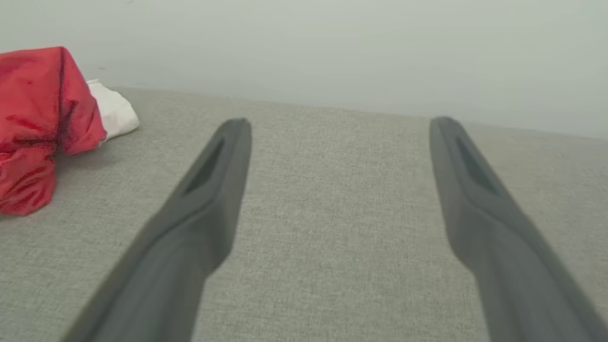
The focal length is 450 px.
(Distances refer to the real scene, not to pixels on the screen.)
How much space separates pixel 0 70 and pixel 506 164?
41.1 cm

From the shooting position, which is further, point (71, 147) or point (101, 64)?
point (101, 64)

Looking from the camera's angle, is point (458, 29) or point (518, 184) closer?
point (518, 184)

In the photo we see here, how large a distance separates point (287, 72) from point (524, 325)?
2.080ft

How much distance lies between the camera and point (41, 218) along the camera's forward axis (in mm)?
330

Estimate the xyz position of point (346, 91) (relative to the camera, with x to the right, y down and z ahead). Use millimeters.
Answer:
(64, -121, 671)

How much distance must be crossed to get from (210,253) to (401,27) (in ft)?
1.886

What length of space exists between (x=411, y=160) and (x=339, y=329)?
0.179 metres

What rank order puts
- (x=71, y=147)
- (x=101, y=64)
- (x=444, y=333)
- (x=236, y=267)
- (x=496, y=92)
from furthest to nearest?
(x=101, y=64)
(x=496, y=92)
(x=71, y=147)
(x=236, y=267)
(x=444, y=333)

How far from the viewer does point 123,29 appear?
679 millimetres

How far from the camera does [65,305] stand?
272 mm

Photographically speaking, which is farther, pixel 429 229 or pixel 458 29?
pixel 458 29

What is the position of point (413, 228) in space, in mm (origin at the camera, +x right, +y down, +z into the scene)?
(77, 40, 319)

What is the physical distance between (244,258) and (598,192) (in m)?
0.290

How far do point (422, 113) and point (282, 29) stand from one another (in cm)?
24.5

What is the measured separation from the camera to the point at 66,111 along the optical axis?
0.350 meters

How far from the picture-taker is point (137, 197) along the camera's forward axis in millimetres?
345

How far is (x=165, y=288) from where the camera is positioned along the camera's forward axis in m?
0.073

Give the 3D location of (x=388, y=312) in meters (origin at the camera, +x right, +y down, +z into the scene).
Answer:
(0.049, 0.080, 0.265)

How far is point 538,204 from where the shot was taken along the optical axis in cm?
34.0

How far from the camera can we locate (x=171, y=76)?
0.710m

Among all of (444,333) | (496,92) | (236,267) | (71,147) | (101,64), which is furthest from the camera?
(101,64)

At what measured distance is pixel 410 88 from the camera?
650 millimetres
